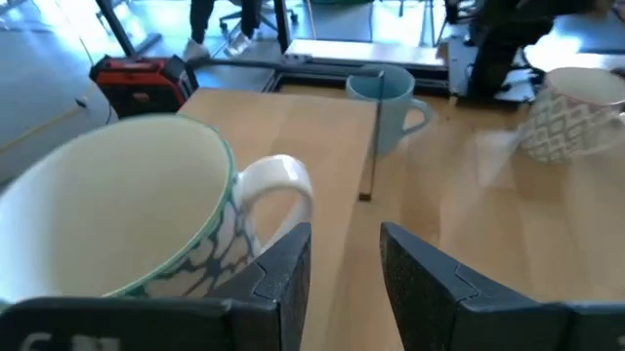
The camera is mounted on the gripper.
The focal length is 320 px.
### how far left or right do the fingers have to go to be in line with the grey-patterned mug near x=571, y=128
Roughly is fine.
I'd say 12in right.

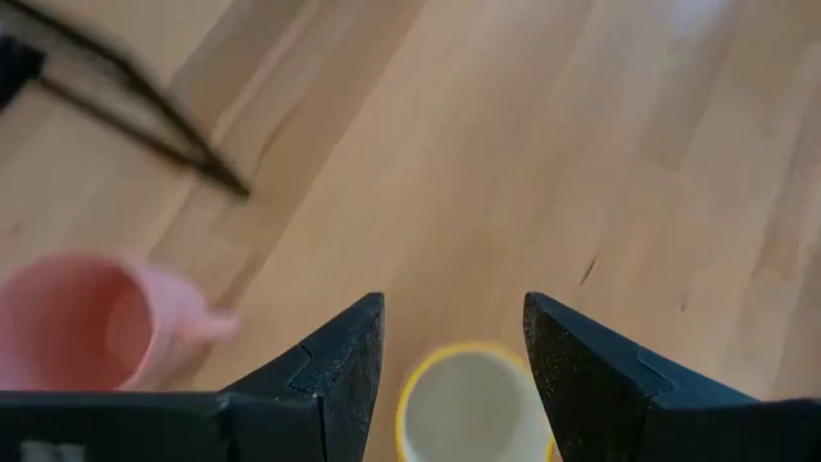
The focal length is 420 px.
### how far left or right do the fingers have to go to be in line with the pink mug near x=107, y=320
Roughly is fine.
I'd say 9in left.

